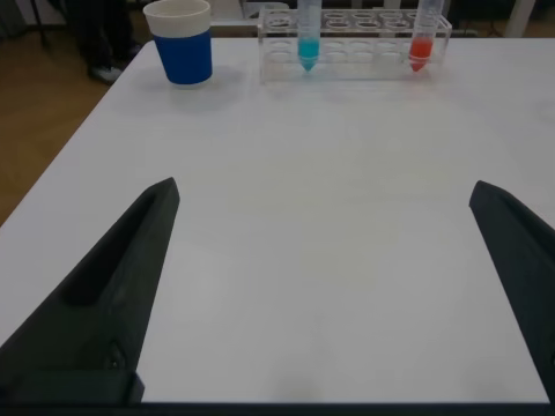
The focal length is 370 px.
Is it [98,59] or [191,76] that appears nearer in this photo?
[191,76]

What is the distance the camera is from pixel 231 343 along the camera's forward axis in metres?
0.237

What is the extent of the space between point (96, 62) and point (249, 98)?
2056 mm

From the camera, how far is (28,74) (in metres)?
2.266

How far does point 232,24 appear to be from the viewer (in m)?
1.965

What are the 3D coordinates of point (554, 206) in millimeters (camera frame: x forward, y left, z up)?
(314, -244, 2)

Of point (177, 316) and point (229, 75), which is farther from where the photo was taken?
point (229, 75)

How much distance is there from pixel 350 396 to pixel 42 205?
0.298 metres

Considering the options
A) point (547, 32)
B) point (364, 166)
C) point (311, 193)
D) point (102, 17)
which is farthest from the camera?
point (547, 32)

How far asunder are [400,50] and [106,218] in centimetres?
45.4

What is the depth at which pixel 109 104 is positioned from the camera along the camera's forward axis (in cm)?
46.3

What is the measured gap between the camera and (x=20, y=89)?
2.127m

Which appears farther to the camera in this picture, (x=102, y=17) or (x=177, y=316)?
(x=102, y=17)

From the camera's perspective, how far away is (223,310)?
9.99 inches

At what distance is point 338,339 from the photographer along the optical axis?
0.773ft

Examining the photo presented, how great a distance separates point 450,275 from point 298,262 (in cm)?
11.1

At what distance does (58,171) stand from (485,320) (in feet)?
1.272

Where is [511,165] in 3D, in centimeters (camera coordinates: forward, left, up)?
(35.7, -23.2, 4.2)

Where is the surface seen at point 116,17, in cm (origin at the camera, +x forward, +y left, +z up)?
(217.9, 92.7, 109.7)

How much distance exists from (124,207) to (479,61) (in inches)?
20.66

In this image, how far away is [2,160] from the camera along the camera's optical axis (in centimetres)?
164.6

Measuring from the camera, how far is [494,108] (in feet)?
1.438

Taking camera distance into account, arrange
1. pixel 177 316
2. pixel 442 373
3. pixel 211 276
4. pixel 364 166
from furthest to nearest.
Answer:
pixel 364 166, pixel 211 276, pixel 177 316, pixel 442 373
